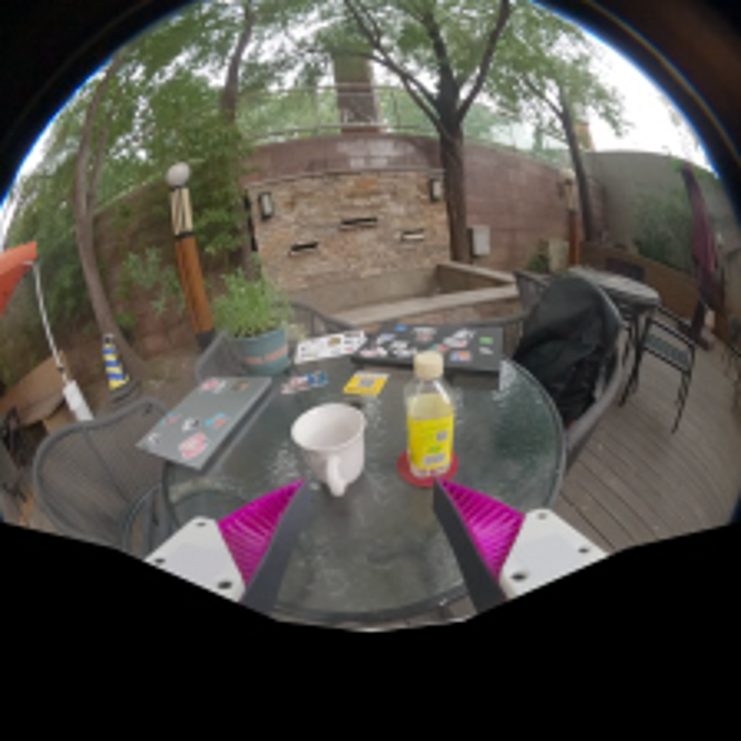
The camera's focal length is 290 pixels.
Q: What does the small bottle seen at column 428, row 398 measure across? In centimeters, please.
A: About 5.3 centimeters.
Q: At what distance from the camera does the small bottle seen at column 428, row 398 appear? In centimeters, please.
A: 33.7 centimeters or so.
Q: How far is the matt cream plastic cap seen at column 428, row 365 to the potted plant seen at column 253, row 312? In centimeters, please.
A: Around 55.4 centimeters.
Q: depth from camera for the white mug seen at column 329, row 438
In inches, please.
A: The camera is 16.7 inches from the white mug seen at column 329, row 438.
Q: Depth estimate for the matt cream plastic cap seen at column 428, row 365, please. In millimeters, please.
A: That's 328 millimeters.
